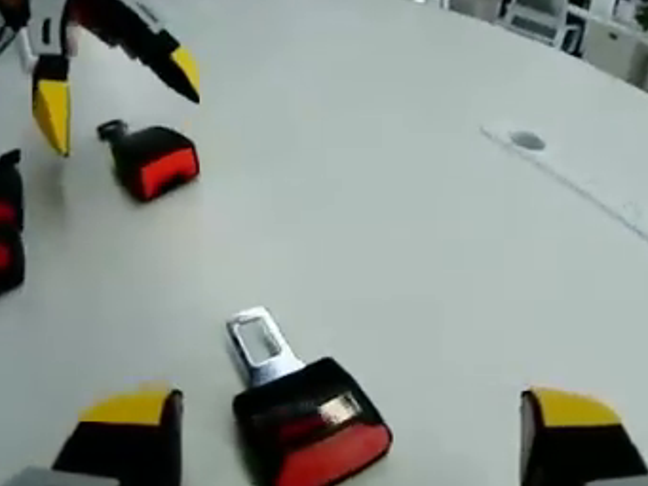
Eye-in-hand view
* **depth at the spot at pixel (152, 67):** 27.4 cm.
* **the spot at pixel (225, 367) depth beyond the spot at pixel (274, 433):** 4.8 cm.
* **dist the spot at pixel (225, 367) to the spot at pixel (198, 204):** 12.8 cm.
